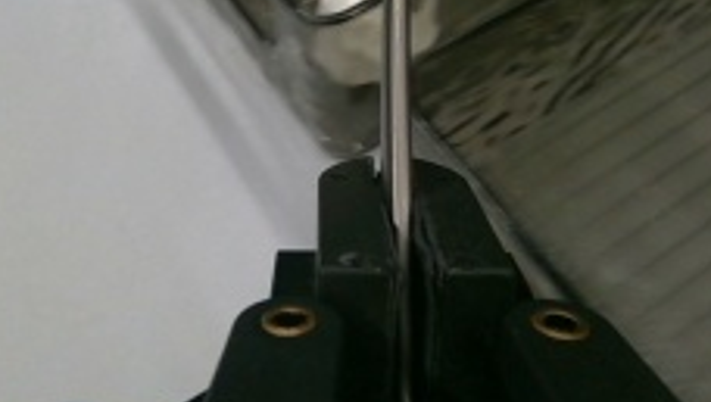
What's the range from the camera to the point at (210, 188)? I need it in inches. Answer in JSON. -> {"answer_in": 9.3}
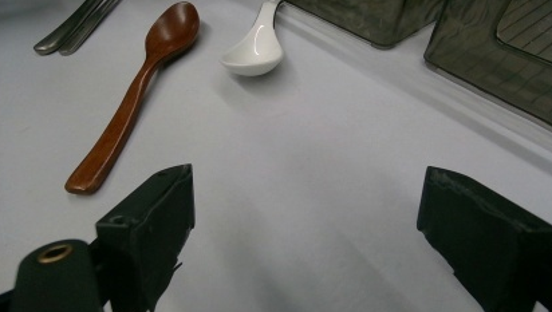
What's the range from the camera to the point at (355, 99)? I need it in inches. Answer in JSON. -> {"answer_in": 7.3}
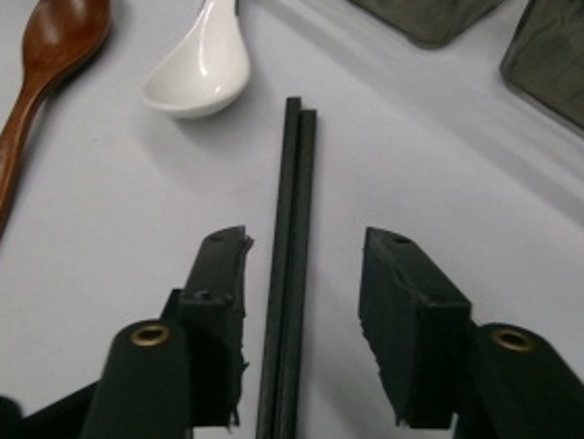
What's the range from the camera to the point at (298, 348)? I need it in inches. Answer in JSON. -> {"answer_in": 5.3}
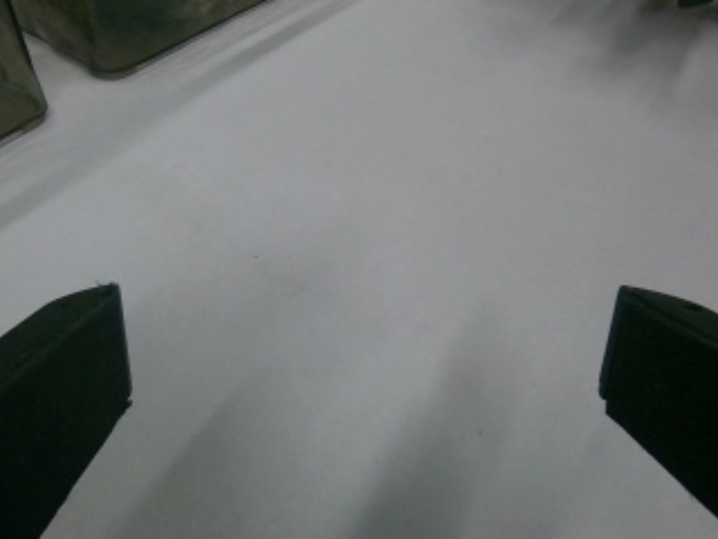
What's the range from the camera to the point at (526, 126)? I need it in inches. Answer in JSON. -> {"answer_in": 8.8}
